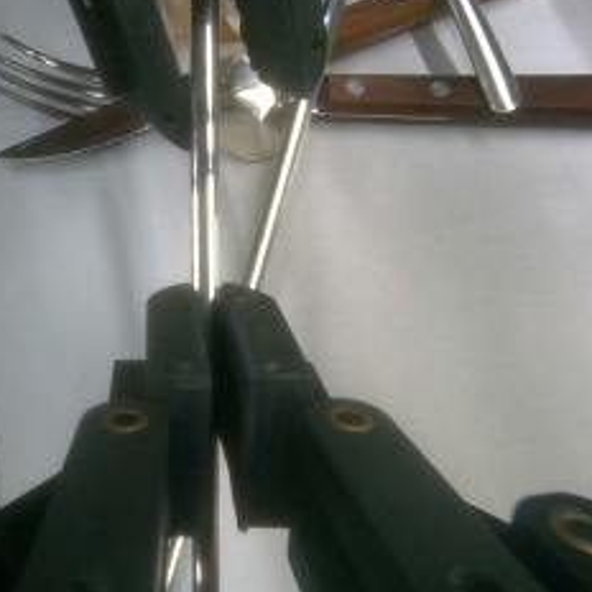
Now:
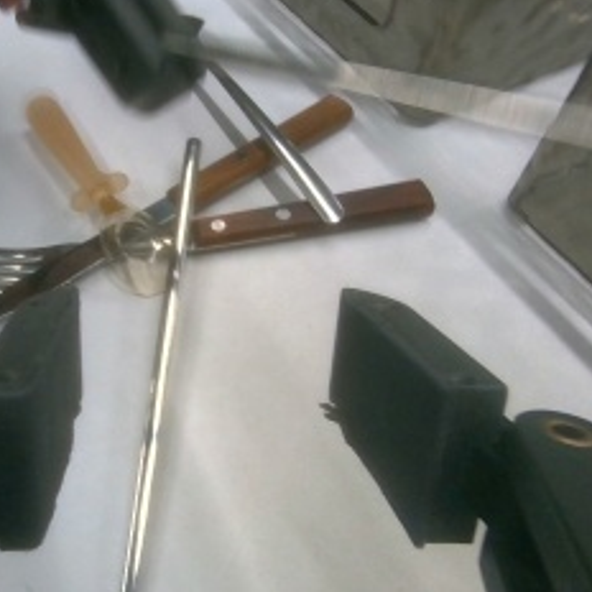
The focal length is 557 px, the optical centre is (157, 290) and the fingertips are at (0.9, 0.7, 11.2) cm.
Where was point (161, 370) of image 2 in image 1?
[257, 260]
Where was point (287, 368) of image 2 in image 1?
[402, 285]
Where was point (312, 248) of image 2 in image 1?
[461, 140]
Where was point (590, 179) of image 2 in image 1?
out of view
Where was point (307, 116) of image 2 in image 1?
out of view
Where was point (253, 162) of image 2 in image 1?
[413, 9]
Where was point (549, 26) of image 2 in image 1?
out of view
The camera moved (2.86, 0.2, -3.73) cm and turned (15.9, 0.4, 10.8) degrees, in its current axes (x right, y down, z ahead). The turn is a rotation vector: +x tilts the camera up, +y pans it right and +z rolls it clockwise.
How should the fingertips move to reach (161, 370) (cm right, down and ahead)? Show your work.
Match in image 1: (257, 260)
Lens distortion: small
With the camera's turn undone = (257, 260) rotated by (-15.9, -0.4, -10.8) degrees = (262, 397)
Disparity in x = 262 - 161 = 101 px
Pixels from centre = 262 - 157 = 105 px
Depth = (focal length * move right - pixels from centre * move ahead) / disparity = (557 * 2.86 - 105 * (-3.73)) / 101 = (1593.02 - (-391.65)) / 101 = 1984.67 / 101 = 19.7 cm
Right of the camera = (x - centre x) * depth / focal length = (161 - 157) * 19.7 / 557 = 0.1 cm
Down from the camera = (y - centre y) * depth / focal length = (370 - 290) * 19.7 / 557 = 2.8 cm
From the fingertips = (right, down, depth) - fingertips = (0.1, 2.8, 19.7) - (0.9, 0.7, 11.2) = (-0.8, 2.1, 8.5) cm
Is that point where the fingertips would close? no
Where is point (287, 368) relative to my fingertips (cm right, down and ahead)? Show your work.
Match in image 1: (402, 285)
Lens distortion: small
With the camera's turn undone = (402, 285) rotated by (-15.9, -0.4, -10.8) degrees = (413, 394)
Disparity in x = 413 - 287 = 126 px
Pixels from centre = 413 - 157 = 256 px
Depth = (focal length * move right - pixels from centre * move ahead) / disparity = (557 * 2.86 - 256 * (-3.73)) / 126 = (1593.02 - (-954.88)) / 126 = 2547.9 / 126 = 20.2 cm
Right of the camera = (x - centre x) * depth / focal length = (287 - 157) * 20.2 / 557 = 4.7 cm
Down from the camera = (y - centre y) * depth / focal length = (368 - 290) * 20.2 / 557 = 2.8 cm
From the fingertips = (right, down, depth) - fingertips = (4.7, 2.8, 20.2) - (0.9, 0.7, 11.2) = (3.8, 2.1, 9.0) cm
Is that point where the fingertips would close? no
